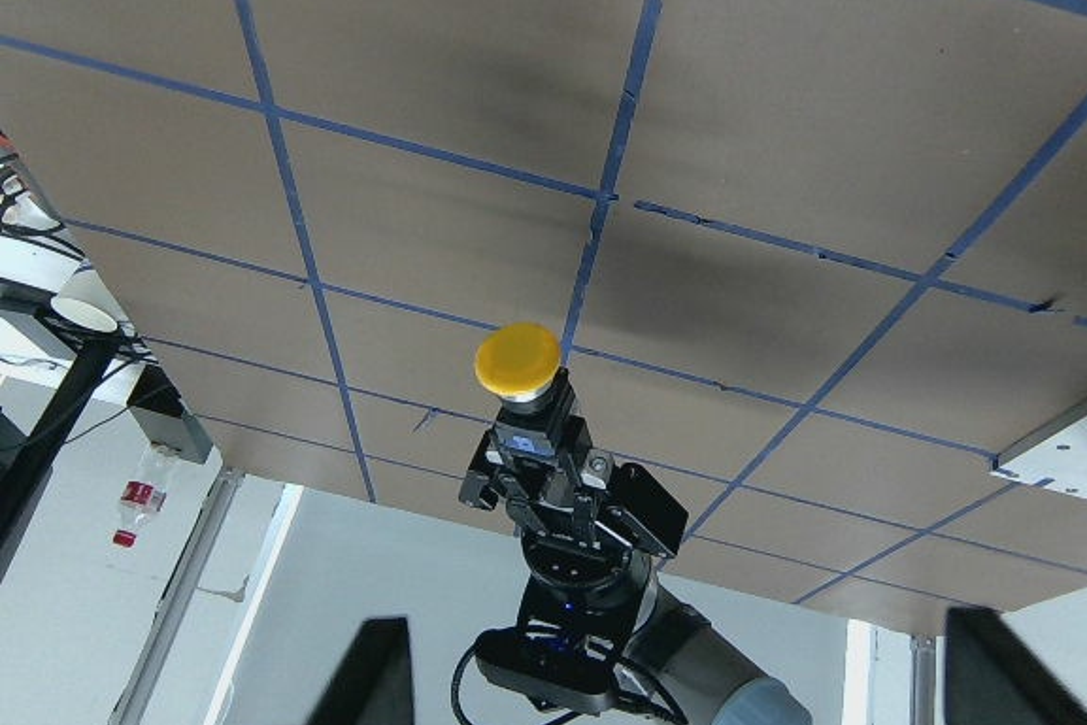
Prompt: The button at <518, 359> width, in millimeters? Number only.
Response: 42

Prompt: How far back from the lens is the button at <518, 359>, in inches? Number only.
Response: 16.3

